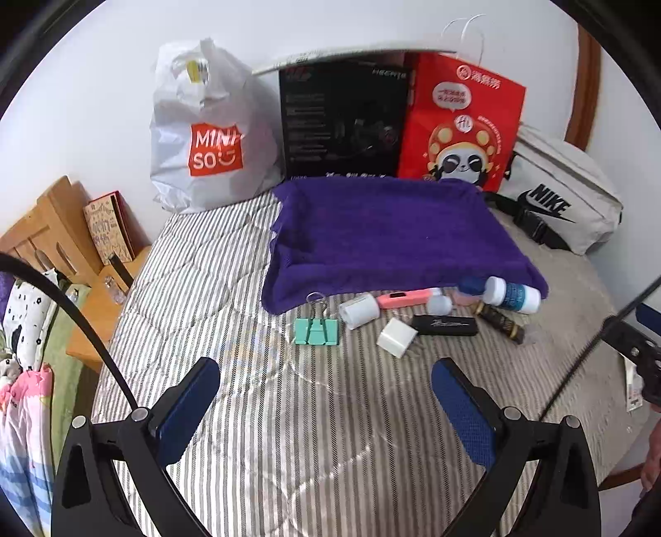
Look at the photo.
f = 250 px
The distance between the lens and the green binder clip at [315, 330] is 0.24 m.
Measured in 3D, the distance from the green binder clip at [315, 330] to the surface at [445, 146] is 0.38 m.
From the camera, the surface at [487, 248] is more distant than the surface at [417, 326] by 0.09 m.
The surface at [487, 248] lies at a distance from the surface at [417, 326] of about 0.21 m.
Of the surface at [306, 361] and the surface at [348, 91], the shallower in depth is the surface at [306, 361].
